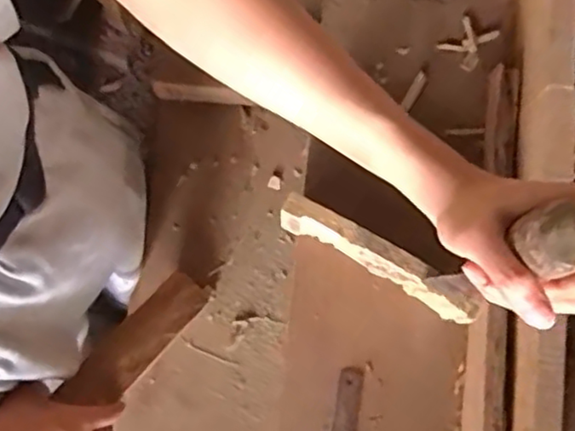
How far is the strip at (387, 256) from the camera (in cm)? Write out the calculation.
Endpoints: (281, 211), (479, 311)
Physical size ≈ 18.7 cm
Size in the image = √((479 - 281)² + (311 - 211)²) = 222 px
Focal length ≈ 640 px
Distance = focal length · physical size / size in the image = 640 · 18.7 / 222 = 53.9 cm
